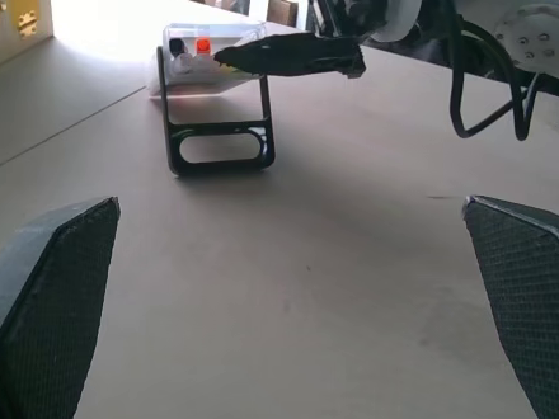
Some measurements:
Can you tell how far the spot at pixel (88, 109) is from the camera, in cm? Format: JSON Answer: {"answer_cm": 39.1}
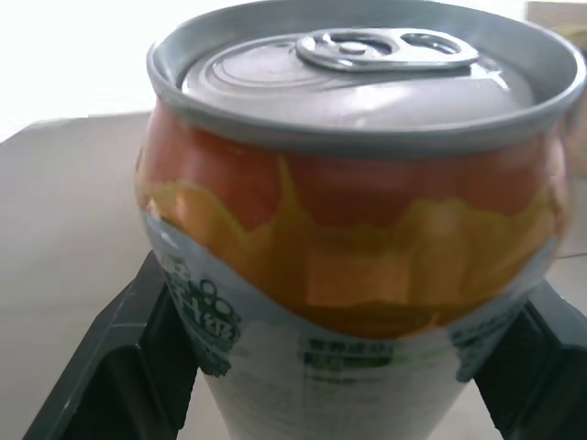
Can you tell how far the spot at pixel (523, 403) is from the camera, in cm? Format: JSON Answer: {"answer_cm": 6.3}
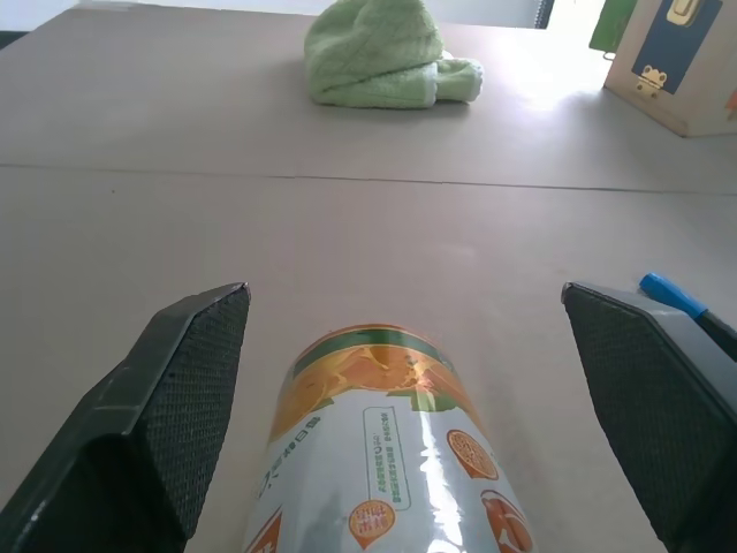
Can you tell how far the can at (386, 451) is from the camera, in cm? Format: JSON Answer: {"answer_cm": 10.1}
